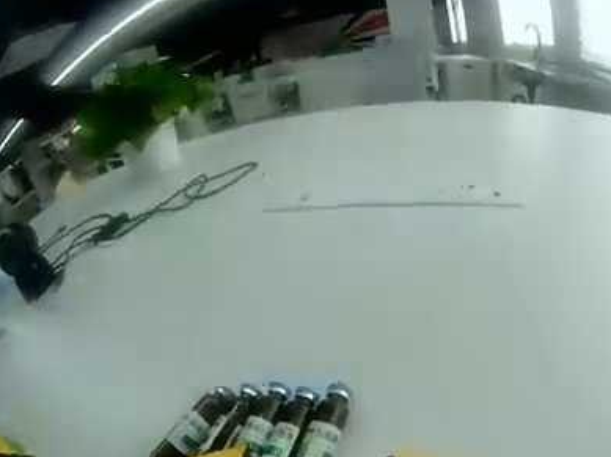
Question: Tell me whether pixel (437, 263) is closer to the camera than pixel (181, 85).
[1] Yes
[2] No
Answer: [1]

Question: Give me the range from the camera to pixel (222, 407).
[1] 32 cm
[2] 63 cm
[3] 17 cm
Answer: [3]

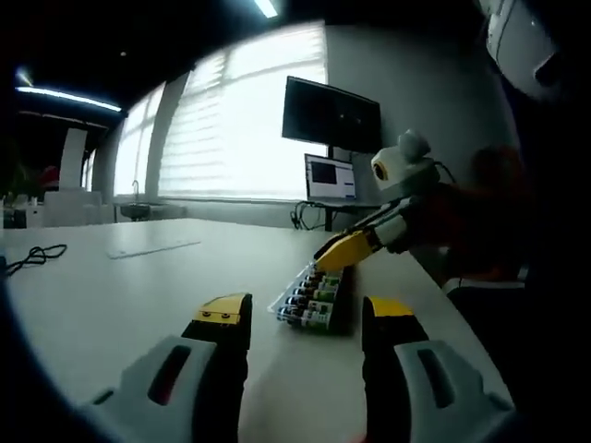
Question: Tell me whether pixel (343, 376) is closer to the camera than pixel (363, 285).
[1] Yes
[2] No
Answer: [1]

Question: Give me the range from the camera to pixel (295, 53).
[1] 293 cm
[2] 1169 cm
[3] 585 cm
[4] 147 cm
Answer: [4]

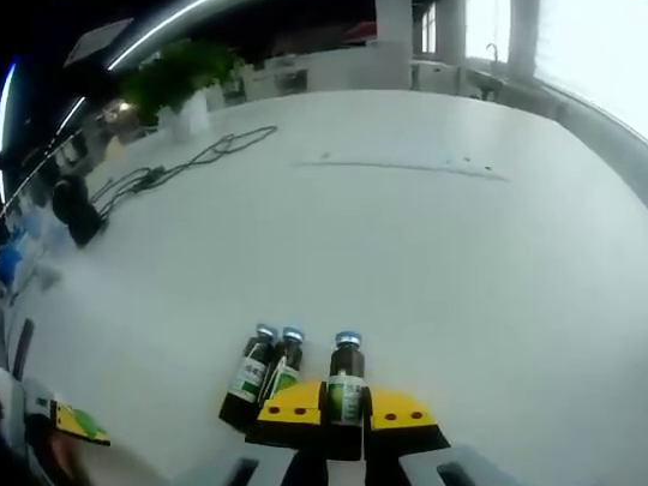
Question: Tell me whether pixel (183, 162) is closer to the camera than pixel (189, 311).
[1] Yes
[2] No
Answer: [2]

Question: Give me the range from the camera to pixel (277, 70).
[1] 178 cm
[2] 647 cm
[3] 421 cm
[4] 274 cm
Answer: [4]

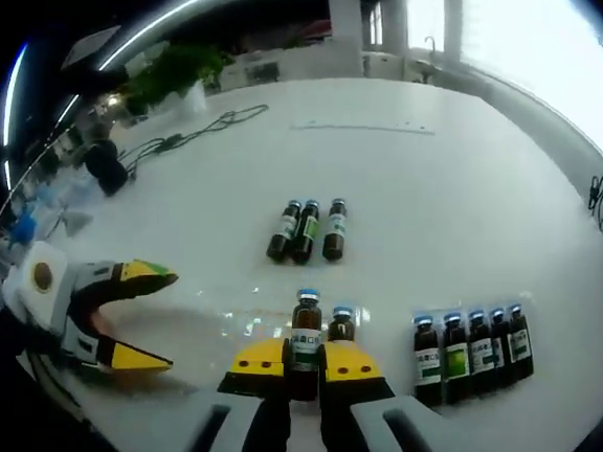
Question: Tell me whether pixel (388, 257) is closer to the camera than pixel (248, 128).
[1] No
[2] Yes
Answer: [2]

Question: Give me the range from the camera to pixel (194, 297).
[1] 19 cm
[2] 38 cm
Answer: [1]

